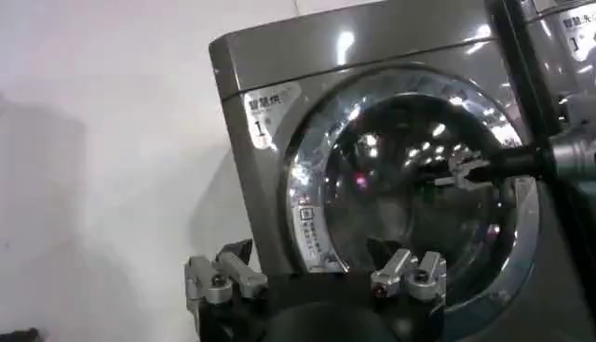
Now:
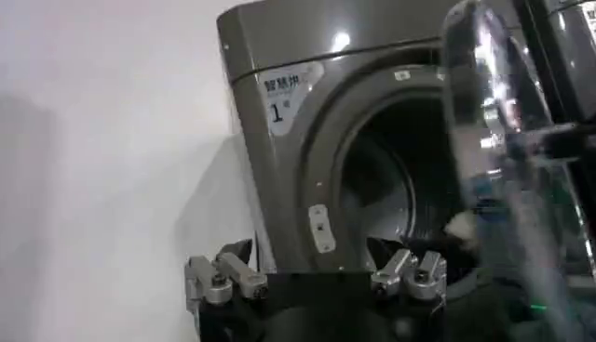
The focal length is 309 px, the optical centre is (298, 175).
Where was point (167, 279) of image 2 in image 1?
[181, 271]
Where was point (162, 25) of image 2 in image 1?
[173, 37]
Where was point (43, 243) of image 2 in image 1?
[74, 239]
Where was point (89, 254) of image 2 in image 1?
[113, 248]
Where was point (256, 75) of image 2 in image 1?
[241, 95]
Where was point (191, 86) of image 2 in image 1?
[200, 94]
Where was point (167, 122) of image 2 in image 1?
[179, 127]
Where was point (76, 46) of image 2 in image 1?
[98, 61]
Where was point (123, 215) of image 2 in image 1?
[142, 213]
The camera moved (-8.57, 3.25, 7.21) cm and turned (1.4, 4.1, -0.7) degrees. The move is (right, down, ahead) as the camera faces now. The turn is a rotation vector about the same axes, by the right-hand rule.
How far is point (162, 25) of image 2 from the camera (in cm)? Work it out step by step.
Same point in image 1: (173, 37)
Lens distortion: small
Corrected for the turn = (173, 37) rotated by (-1.4, -4.1, 0.7) degrees = (150, 40)
Disparity in y = 40 - 25 = 15 px
Pixels from centre = 40 - 175 = -135 px
Depth = (focal length * move down - pixels from centre * move ahead) / disparity = (309 * 3.25 - (-135) * 7.21) / 15 = (1004.25 - (-973.35)) / 15 = 1977.6 / 15 = 131.8 cm
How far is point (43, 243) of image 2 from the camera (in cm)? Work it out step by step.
Same point in image 1: (74, 239)
Lens distortion: small
Corrected for the turn = (74, 239) rotated by (-1.4, -4.1, 0.7) degrees = (36, 248)
Disparity in x = 36 - 43 = -7 px, too small to triangulate
Depth: about 109.9 cm
